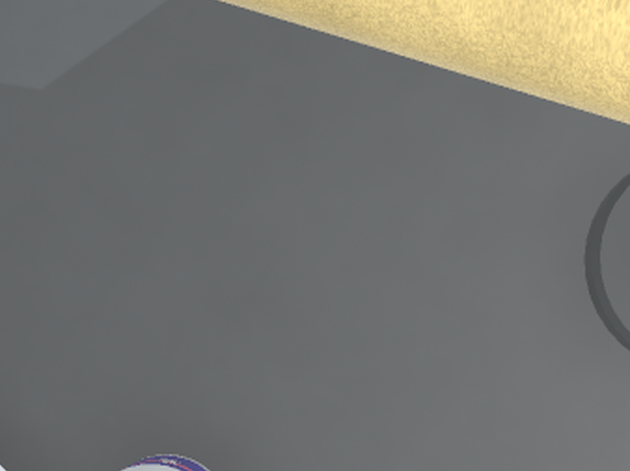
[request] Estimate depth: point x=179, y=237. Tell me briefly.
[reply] Close to 1109 mm.
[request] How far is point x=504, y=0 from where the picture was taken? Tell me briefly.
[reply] Somewhere near 618 mm.
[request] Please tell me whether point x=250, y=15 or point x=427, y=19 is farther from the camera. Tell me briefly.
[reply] Point x=250, y=15, it's more distant.
